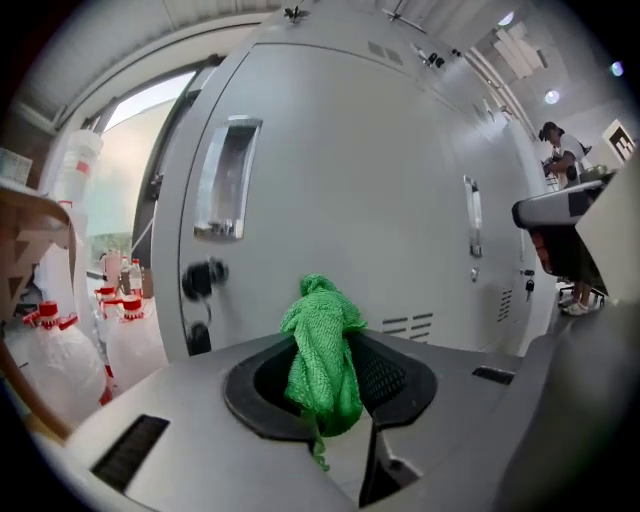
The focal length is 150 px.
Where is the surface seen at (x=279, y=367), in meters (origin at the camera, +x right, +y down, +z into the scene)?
(-0.024, 0.063, 0.072)

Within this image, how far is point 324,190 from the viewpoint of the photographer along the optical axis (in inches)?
9.33

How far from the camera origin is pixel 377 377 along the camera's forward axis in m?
0.071

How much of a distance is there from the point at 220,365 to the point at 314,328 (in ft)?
0.197

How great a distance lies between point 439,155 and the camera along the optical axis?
0.925 ft

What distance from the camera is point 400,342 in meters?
0.077

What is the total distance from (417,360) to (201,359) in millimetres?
108

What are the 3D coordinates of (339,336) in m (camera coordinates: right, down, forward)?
(0.011, 0.056, 0.096)

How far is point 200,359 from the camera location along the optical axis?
5.6 centimetres

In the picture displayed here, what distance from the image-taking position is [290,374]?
79 millimetres

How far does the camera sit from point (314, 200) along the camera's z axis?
0.769 feet

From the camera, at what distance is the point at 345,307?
0.351 ft

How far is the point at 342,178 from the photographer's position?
24.2 cm

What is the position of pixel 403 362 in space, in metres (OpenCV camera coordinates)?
(0.039, 0.052, 0.059)
